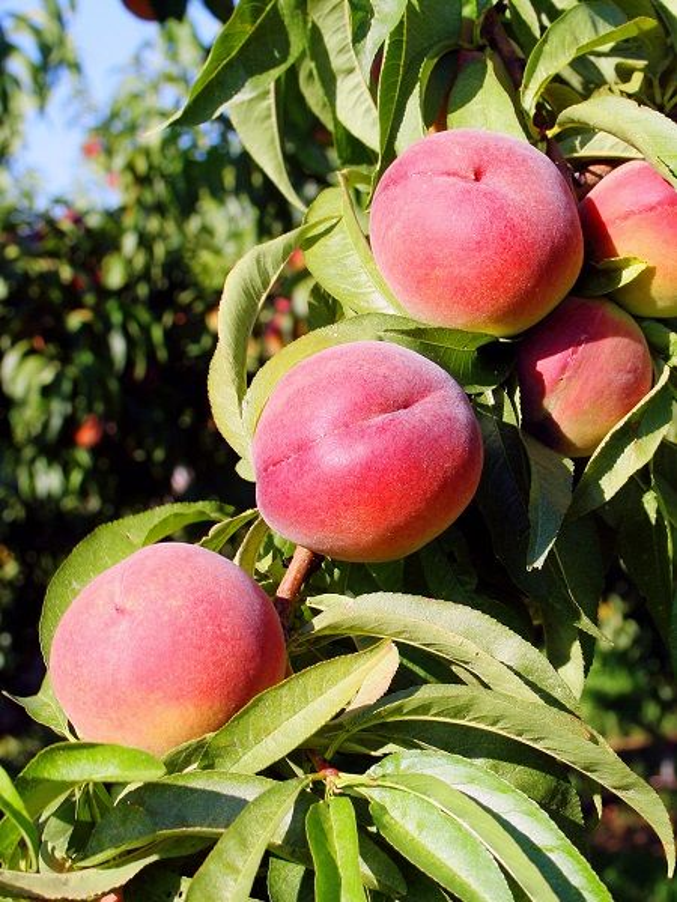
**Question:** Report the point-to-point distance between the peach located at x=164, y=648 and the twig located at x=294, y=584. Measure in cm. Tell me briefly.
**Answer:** Roughly 8.4 cm.

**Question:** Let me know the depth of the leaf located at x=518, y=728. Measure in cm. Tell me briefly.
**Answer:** About 52.8 cm from the camera.

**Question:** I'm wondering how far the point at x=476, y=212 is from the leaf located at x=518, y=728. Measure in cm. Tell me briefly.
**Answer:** Somewhere around 17.6 cm.

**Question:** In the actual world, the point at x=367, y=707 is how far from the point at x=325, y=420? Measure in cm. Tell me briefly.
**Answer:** I'd say 9.2 cm.

